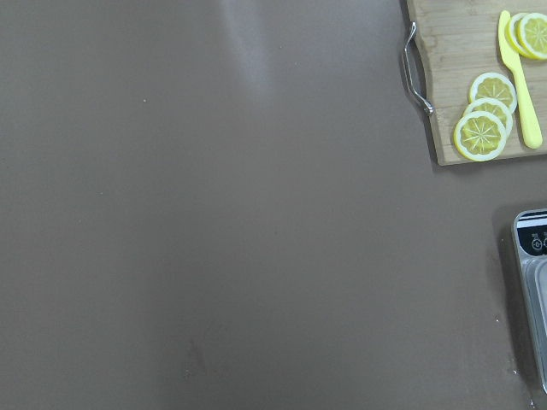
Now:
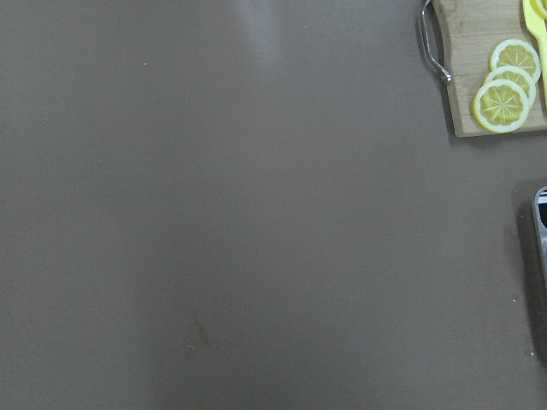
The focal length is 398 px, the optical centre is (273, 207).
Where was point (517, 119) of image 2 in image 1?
[495, 148]
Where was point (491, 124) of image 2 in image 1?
[470, 153]
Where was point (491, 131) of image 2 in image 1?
[471, 160]
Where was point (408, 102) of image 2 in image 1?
[393, 132]
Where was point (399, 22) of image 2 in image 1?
[383, 58]
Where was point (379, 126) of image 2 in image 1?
[366, 155]
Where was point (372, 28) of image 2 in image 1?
[358, 64]
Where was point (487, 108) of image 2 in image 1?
[467, 138]
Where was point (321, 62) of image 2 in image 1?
[311, 96]
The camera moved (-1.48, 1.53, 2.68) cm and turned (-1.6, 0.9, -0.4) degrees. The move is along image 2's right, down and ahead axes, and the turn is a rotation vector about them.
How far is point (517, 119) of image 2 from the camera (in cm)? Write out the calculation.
Match in image 1: (495, 148)
Lens distortion: small
With the camera's turn undone = (495, 148) rotated by (1.6, -0.9, 0.4) degrees = (488, 139)
Shift in x = 488 - 517 = -29 px
Pixels from centre = 488 - 273 = 215 px
Depth = (focal length * move right - pixels from centre * move ahead) / shift = (398 * (-1.48) - 215 * 2.68) / (-29) = (-589.04 - 576.2) / (-29) = -1165.24 / (-29) = 40.2 cm
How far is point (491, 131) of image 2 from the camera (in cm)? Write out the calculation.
Match in image 1: (471, 160)
Lens distortion: small
With the camera's turn undone = (471, 160) rotated by (1.6, -0.9, 0.4) degrees = (464, 150)
Shift in x = 464 - 491 = -27 px
Pixels from centre = 464 - 273 = 191 px
Depth = (focal length * move right - pixels from centre * move ahead) / shift = (398 * (-1.48) - 191 * 2.68) / (-27) = (-589.04 - 511.88) / (-27) = -1100.92 / (-27) = 40.8 cm
